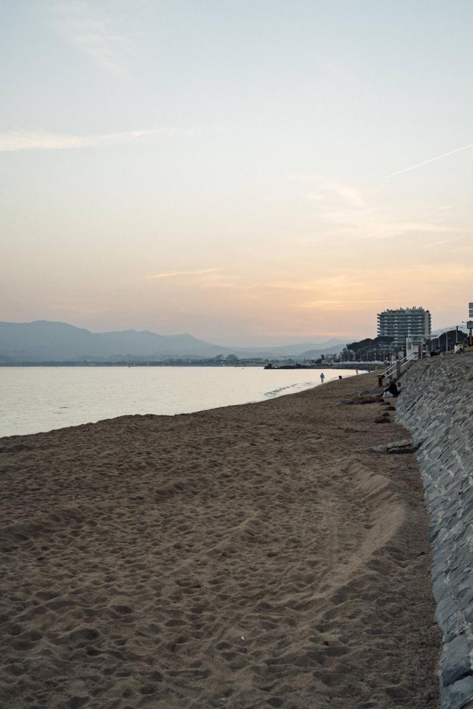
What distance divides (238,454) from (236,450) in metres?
0.59

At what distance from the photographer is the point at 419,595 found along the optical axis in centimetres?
639

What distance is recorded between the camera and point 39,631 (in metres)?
6.09

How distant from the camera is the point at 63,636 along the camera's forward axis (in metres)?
5.97

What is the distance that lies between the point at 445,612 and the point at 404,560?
1.76 m

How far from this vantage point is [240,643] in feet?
19.1

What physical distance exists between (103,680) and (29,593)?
2221mm

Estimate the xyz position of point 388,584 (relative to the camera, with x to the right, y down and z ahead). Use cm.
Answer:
(162, 247, 675)

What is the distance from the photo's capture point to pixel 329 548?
330 inches

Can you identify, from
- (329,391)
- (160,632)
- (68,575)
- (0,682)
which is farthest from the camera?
(329,391)

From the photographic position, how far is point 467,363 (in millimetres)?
17326

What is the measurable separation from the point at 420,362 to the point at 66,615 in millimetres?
28865

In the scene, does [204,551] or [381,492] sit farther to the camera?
[381,492]

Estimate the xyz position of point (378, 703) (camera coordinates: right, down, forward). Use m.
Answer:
(1.04, 2.56, 4.64)

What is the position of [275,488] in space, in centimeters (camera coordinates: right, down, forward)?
(75, 257, 1202)

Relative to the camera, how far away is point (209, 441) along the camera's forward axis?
1757cm

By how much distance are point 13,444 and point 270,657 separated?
1520 cm

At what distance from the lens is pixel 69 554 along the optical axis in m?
8.56

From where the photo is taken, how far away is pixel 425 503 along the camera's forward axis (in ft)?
31.6

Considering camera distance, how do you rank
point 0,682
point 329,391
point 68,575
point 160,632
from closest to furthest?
point 0,682 < point 160,632 < point 68,575 < point 329,391

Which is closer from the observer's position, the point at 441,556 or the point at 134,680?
the point at 134,680

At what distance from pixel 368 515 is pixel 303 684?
16.7 ft

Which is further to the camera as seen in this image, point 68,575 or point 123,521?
point 123,521
